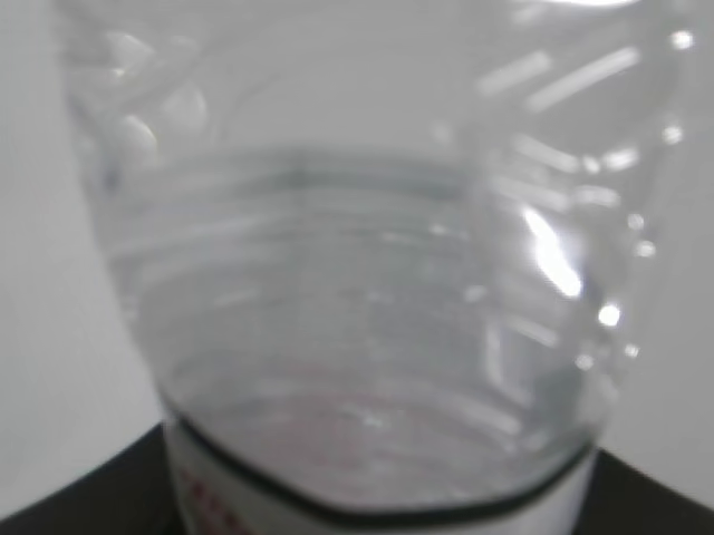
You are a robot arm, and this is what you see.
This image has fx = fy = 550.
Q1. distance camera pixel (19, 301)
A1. about 11.2 inches

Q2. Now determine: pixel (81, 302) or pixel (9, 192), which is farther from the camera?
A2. pixel (81, 302)

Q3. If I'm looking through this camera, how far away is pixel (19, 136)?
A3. about 11.8 inches

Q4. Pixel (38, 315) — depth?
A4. about 11.7 inches

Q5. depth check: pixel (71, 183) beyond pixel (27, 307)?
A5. yes

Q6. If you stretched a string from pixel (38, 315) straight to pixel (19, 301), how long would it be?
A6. about 0.6 inches

